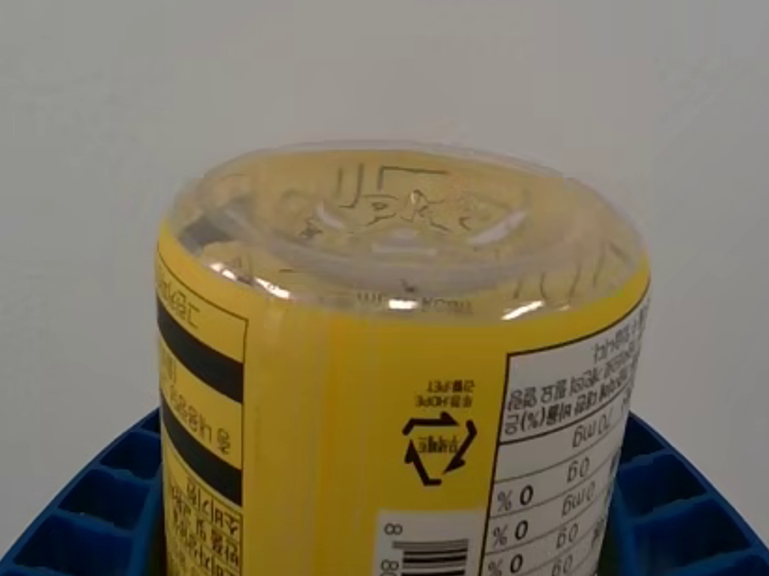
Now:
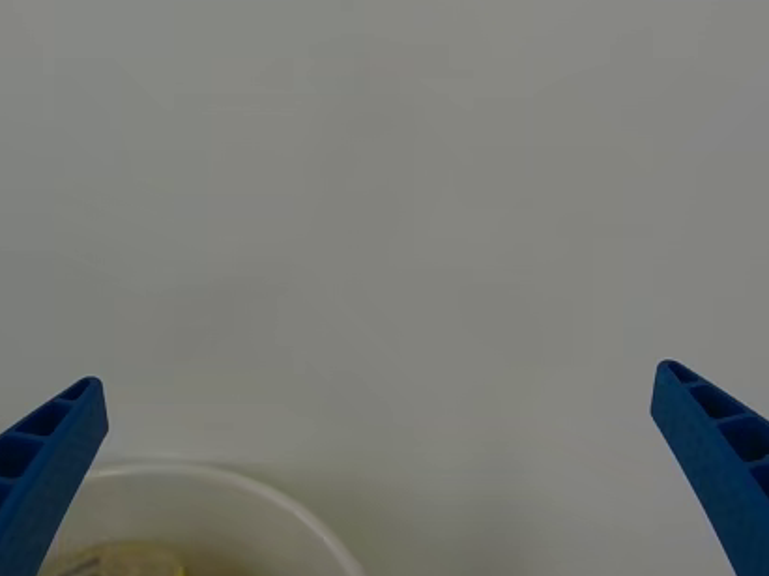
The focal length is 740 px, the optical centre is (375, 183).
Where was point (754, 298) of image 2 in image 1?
out of view
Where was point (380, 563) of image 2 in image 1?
out of view
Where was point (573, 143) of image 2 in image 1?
out of view
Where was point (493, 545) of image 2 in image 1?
out of view
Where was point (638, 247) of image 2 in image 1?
out of view
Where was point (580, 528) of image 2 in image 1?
out of view
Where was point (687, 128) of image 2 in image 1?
out of view
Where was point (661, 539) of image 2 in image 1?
out of view
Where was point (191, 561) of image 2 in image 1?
out of view
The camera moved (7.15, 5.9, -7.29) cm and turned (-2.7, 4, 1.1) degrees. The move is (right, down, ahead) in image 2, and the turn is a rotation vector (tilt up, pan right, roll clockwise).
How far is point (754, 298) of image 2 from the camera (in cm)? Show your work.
Match in image 1: out of view, so can't triangulate
Depth ≈ 31.4 cm
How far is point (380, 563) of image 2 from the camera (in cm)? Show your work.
Match in image 1: out of view, so can't triangulate
Depth ≈ 37.8 cm
